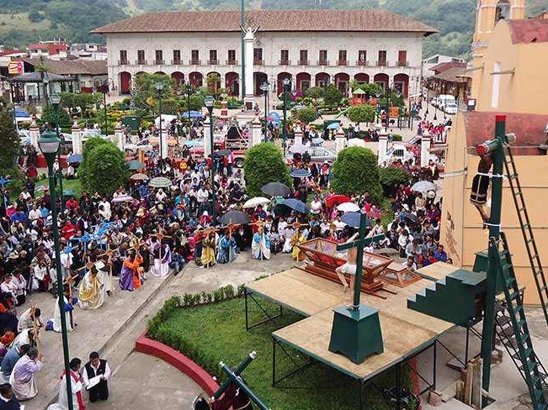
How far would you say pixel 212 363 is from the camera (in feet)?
34.9

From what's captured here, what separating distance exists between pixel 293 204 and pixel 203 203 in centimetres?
324

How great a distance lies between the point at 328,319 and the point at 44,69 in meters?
39.5

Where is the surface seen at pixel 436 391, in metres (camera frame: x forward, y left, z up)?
(9.92, -2.60, -3.00)

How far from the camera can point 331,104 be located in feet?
185

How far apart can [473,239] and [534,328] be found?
2.34 m

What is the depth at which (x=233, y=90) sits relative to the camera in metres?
69.8

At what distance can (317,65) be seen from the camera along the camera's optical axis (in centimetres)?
6695

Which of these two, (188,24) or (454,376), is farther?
(188,24)

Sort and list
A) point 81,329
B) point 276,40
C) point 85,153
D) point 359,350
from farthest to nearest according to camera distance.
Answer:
point 276,40
point 85,153
point 81,329
point 359,350

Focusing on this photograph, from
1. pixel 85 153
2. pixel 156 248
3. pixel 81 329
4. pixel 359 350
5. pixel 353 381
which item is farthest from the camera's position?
pixel 85 153

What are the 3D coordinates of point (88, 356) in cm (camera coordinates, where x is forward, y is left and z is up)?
(1143, 343, -281)

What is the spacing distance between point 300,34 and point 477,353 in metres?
58.9

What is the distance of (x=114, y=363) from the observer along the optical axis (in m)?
11.5

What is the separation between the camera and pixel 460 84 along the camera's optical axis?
60750 millimetres

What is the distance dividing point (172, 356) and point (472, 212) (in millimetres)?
7151

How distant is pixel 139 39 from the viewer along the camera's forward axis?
68949 mm

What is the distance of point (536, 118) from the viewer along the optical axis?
13660 mm

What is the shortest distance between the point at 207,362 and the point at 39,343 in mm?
3296

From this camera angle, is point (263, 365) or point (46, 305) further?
point (46, 305)

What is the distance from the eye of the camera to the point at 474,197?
9.20 metres

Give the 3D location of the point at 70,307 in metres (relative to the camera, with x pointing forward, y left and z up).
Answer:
(11.97, 3.95, -1.98)

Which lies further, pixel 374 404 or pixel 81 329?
pixel 81 329
